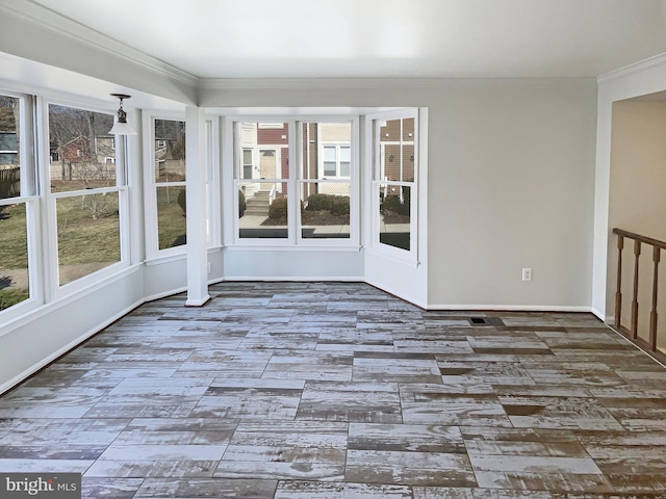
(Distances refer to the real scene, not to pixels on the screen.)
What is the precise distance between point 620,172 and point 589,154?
45 centimetres

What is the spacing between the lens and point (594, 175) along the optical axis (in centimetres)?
584

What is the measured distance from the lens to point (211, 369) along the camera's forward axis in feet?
14.5

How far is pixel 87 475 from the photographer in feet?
9.59

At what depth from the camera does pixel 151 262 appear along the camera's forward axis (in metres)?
6.50

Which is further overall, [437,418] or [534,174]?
[534,174]

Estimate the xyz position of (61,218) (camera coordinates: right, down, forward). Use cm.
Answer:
(-223, -25, 504)

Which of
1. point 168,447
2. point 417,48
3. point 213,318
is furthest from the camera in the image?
point 213,318

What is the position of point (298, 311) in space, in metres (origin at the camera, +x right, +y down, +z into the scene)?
(-0.35, 0.62, 6.12)

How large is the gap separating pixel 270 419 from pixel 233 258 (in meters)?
4.19

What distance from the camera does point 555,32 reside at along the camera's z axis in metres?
3.74

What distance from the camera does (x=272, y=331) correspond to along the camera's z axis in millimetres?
5438

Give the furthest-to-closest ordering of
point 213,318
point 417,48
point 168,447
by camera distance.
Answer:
1. point 213,318
2. point 417,48
3. point 168,447

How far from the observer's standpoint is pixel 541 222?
5.96m

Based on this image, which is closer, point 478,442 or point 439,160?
point 478,442

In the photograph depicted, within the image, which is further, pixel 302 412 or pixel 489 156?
pixel 489 156

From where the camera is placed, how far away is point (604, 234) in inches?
223

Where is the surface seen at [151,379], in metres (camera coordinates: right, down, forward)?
(-1.25, 0.90, 4.23)

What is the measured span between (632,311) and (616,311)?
0.80 feet

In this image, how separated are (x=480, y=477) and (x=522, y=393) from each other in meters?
1.18

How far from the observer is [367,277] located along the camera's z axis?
740cm

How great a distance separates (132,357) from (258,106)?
2759 mm

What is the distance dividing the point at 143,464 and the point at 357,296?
3939 millimetres
